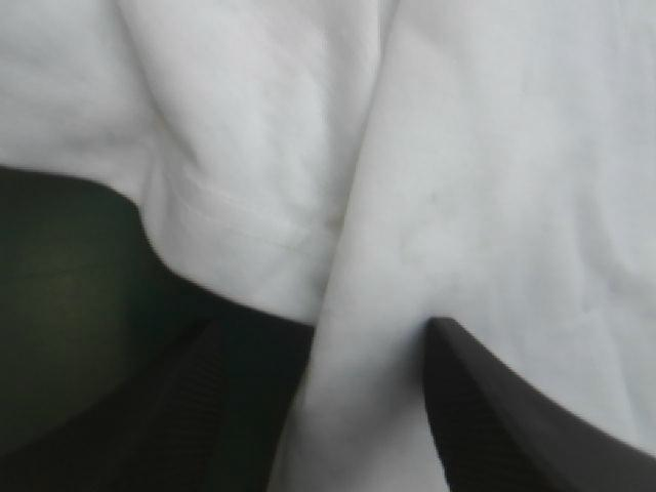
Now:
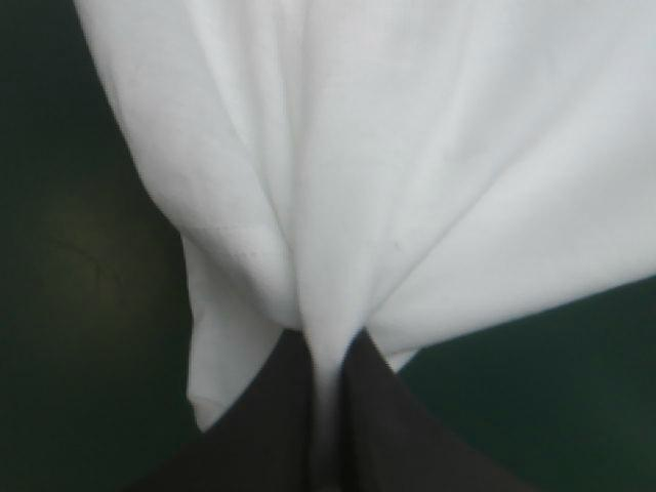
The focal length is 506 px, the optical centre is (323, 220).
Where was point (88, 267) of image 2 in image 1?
out of view
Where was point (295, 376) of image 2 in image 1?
on the gripper
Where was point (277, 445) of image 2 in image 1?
on the gripper
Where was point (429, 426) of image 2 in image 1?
on the gripper
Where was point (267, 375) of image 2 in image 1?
on the gripper
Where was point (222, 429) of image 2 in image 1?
on the gripper
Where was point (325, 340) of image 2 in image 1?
moved
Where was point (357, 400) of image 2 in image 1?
on the gripper
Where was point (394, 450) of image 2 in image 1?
on the gripper
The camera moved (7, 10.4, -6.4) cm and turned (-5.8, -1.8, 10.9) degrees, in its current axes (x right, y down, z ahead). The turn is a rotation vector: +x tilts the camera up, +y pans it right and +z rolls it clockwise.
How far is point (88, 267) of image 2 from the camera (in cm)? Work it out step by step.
Same point in image 1: out of view, so can't triangulate
Estimated depth ~ 21.8 cm
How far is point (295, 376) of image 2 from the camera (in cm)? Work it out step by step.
Same point in image 1: it moves with the camera, so can't triangulate
Estimated depth ~ 8.9 cm
